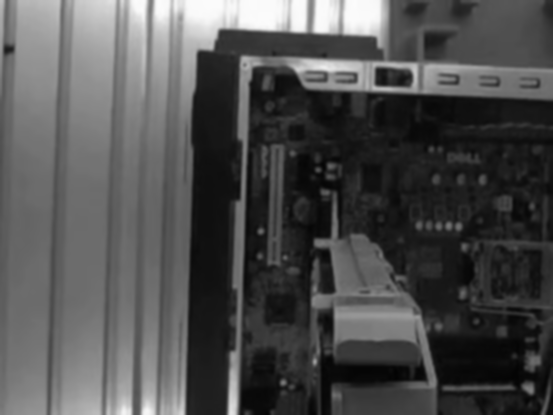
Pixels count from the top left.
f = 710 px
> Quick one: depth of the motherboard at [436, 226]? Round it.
approximately 51 centimetres
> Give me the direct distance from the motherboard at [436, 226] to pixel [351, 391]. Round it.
approximately 39 centimetres
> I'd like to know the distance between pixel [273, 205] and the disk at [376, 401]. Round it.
approximately 36 centimetres
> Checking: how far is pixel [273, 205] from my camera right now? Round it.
approximately 50 centimetres
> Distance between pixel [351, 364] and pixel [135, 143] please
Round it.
approximately 41 centimetres
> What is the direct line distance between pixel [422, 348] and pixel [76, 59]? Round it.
approximately 44 centimetres
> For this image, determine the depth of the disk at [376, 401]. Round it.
approximately 14 centimetres
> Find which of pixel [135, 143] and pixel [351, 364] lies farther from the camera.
pixel [135, 143]
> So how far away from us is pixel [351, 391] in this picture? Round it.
approximately 14 centimetres
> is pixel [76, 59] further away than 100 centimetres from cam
no
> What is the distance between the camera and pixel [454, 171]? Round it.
approximately 51 centimetres
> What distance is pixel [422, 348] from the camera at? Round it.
approximately 14 centimetres
